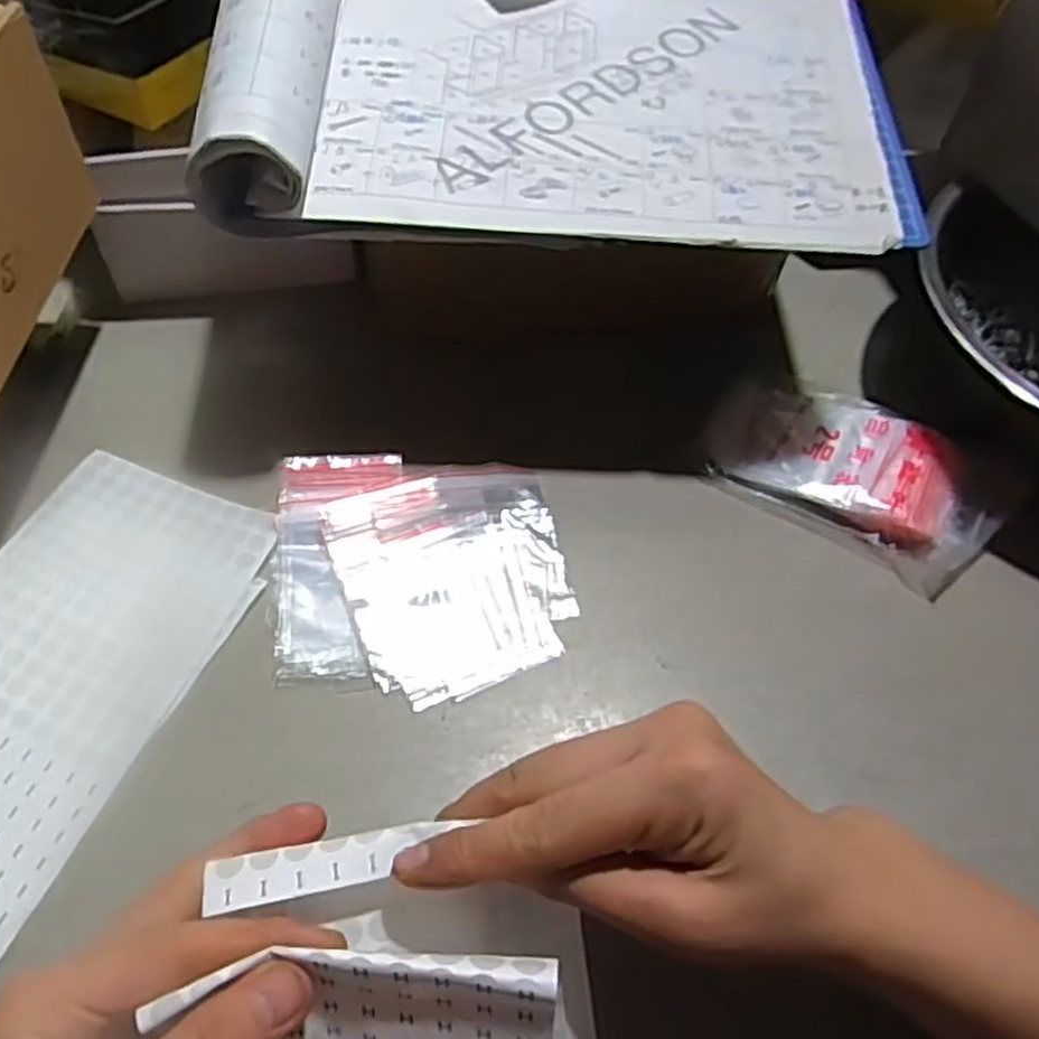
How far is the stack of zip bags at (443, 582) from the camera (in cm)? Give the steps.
Edges: (273, 604), (579, 604)
Physical span ≈ 15.2 cm
Span in pixels = 579 - 273 = 306 px
Focal length ≈ 800 px
Distance from the camera = focal length × physical span / span in pixels = 800 × 15.2 / 306 = 39.7 cm
